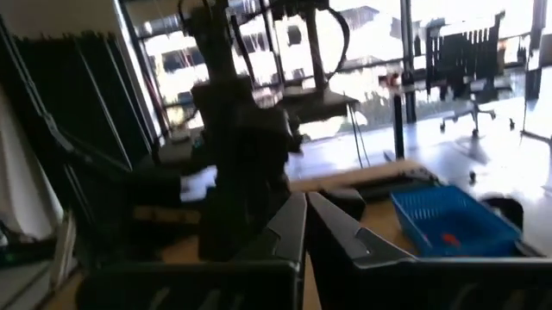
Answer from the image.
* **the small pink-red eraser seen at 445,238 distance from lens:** 1.4 feet
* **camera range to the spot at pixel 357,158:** 9.4 feet
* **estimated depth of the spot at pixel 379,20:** 10.0 feet
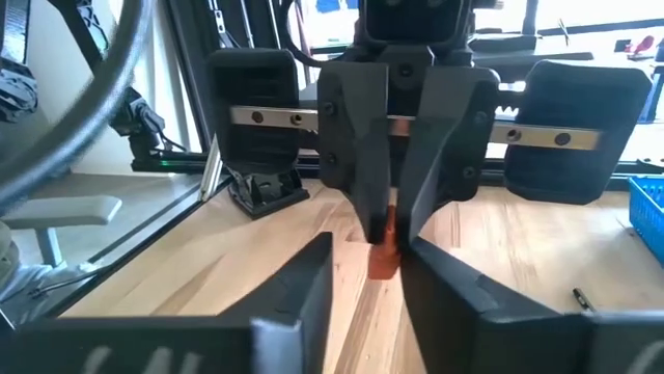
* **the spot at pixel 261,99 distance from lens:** 0.5 feet
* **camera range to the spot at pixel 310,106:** 0.5 feet
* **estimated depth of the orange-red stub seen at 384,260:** 0.3 feet
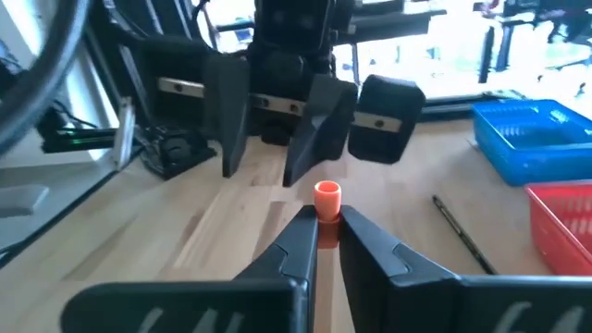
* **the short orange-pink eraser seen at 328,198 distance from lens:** 0.3 feet
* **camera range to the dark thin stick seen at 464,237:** 1.0 feet
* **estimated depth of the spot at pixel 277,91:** 0.7 feet
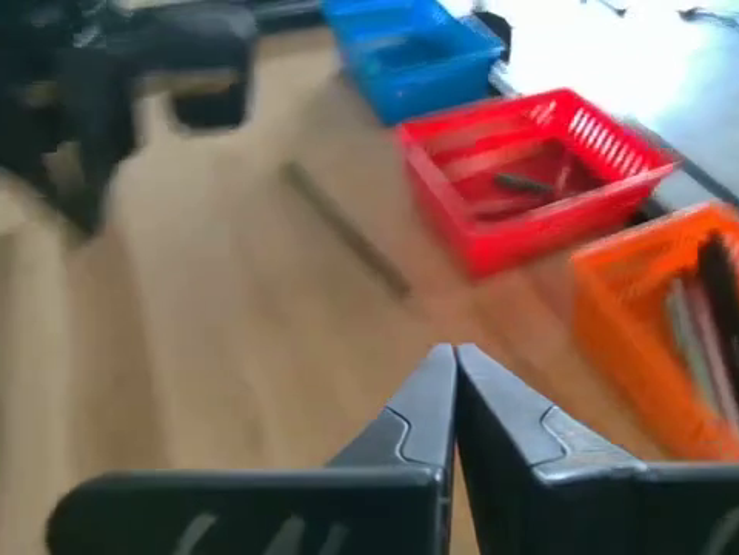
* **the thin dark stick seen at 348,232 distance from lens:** 1.1 feet
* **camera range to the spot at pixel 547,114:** 1.2 feet
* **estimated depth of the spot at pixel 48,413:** 0.9 feet
